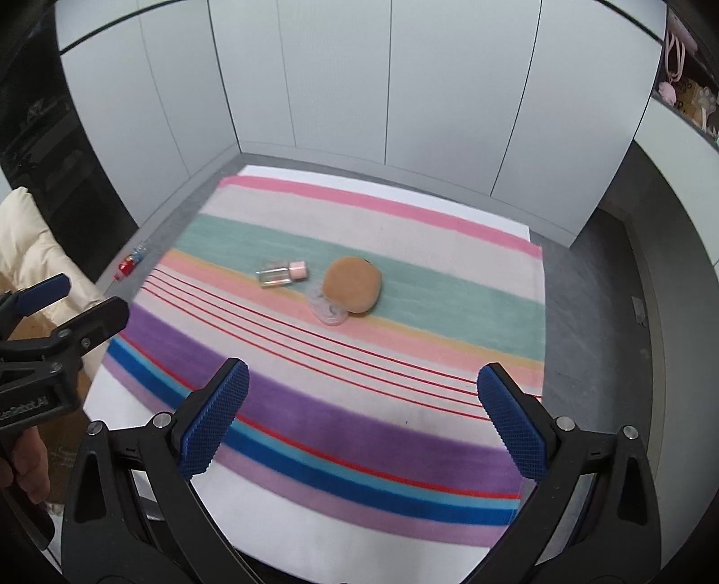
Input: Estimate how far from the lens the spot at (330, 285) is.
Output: 295 mm.
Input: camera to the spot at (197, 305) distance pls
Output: 311 mm.
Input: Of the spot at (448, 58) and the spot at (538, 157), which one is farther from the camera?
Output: The spot at (538, 157).
